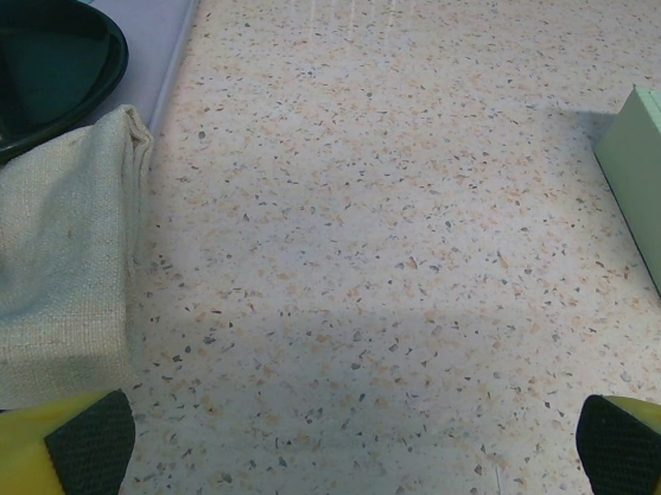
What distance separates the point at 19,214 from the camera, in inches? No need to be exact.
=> Roughly 6 in.
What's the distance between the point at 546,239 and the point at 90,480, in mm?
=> Roughly 194 mm.
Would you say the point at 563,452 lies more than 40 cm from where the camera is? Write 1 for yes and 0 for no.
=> 0
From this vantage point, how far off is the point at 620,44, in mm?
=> Roughly 320 mm.
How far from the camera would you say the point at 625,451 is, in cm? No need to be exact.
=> Roughly 8 cm.
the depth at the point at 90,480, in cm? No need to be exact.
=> Roughly 8 cm.
